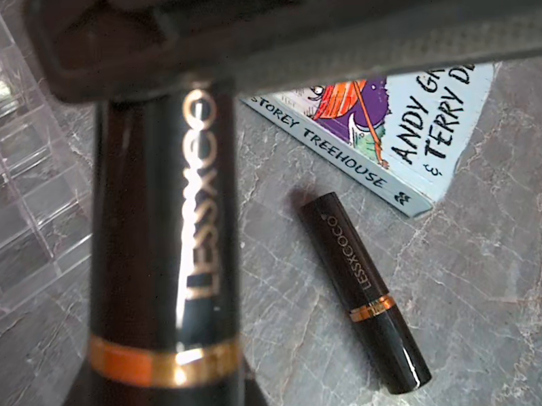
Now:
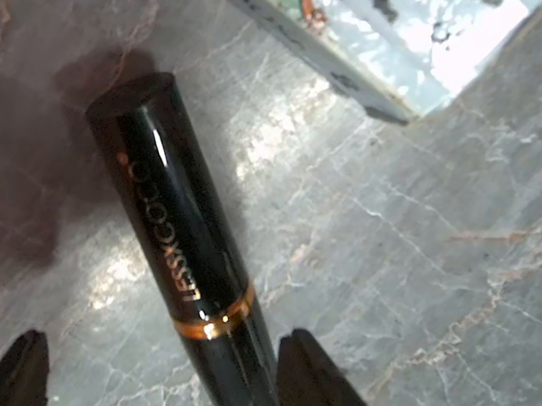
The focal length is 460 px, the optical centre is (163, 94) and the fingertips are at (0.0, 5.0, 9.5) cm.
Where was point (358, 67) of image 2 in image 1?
[406, 183]
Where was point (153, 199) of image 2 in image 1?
[340, 234]
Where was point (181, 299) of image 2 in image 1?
[360, 291]
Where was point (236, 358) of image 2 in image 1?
[398, 331]
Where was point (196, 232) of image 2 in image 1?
[360, 256]
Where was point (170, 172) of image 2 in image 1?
[344, 225]
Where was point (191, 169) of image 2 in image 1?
[351, 229]
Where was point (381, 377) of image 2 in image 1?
out of view
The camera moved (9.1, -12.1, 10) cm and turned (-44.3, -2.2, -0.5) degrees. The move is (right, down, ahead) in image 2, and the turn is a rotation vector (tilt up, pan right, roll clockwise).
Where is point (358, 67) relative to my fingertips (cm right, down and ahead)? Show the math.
Match in image 1: (406, 183)
Lens distortion: small
Corrected for the turn = (406, 183) rotated by (44.3, 2.2, 0.5) degrees = (476, -208)
Disparity in y = -208 - 67 = -275 px
Pixels from centre = -208 - 94 = -302 px
Depth = (focal length * move down - pixels from centre * move ahead) / disparity = (460 * (-12.1) - (-302) * 10) / (-275) = (-5566 - (-3020)) / (-275) = -2546 / (-275) = 9.3 cm
Right of the camera = (x - centre x) * depth / focal length = (358 - 163) * 9.3 / 460 = 3.9 cm
Down from the camera = (y - centre y) * depth / focal length = (67 - 94) * 9.3 / 460 = -0.5 cm
Offset = (right, down, depth) - fingertips = (3.9, -0.5, 9.3) - (0.0, 5.0, 9.5) = (3.9, -5.5, -0.2) cm
Would the fingertips close on that exact spot? no
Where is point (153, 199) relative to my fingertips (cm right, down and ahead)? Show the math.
Match in image 1: (340, 234)
Lens distortion: small
Corrected for the turn = (340, 234) rotated by (44.3, 2.2, 0.5) degrees = (376, -143)
Disparity in y = -143 - 199 = -342 px
Pixels from centre = -143 - 94 = -237 px
Depth = (focal length * move down - pixels from centre * move ahead) / disparity = (460 * (-12.1) - (-237) * 10) / (-342) = (-5566 - (-2370)) / (-342) = -3196 / (-342) = 9.3 cm
Right of the camera = (x - centre x) * depth / focal length = (153 - 163) * 9.3 / 460 = -0.2 cm
Down from the camera = (y - centre y) * depth / focal length = (199 - 94) * 9.3 / 460 = 2.1 cm
Offset = (right, down, depth) - fingertips = (-0.2, 2.1, 9.3) - (0.0, 5.0, 9.5) = (-0.2, -2.9, -0.2) cm
Would the fingertips close on that exact spot? no
